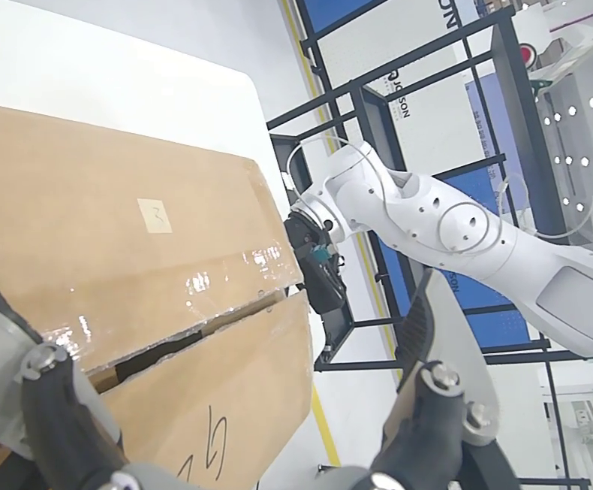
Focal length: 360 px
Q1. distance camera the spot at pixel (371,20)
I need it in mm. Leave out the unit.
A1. 2768

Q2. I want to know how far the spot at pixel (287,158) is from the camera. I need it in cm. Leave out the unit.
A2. 130.3

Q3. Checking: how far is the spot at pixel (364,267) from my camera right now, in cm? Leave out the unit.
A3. 307.6

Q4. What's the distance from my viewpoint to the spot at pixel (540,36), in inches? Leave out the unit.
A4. 151.9

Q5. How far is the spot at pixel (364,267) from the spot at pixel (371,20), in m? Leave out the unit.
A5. 1.878

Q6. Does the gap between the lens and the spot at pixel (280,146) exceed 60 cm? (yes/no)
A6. yes

